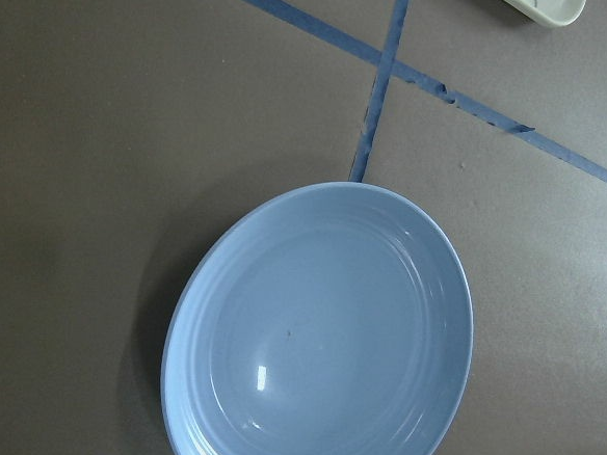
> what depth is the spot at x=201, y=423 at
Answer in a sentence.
Relative to the camera, the spot at x=201, y=423 sits at a depth of 255 millimetres.
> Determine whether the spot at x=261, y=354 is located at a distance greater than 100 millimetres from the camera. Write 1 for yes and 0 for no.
1
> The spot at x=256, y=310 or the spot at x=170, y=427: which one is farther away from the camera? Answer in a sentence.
In this photo, of the spot at x=256, y=310 and the spot at x=170, y=427, the more distant one is the spot at x=256, y=310.
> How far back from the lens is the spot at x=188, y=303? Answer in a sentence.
The camera is separated from the spot at x=188, y=303 by 238 millimetres.
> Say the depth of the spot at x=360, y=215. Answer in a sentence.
From the viewpoint of this photo, the spot at x=360, y=215 is 292 millimetres away.
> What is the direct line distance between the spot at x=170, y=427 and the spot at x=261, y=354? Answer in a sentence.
distance from the spot at x=170, y=427 to the spot at x=261, y=354 is roughly 63 millimetres
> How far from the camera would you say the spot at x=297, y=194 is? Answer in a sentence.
Seen from the camera, the spot at x=297, y=194 lies at a depth of 255 millimetres.
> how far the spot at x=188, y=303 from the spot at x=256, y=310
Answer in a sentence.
The direct distance between the spot at x=188, y=303 and the spot at x=256, y=310 works out to 47 millimetres.
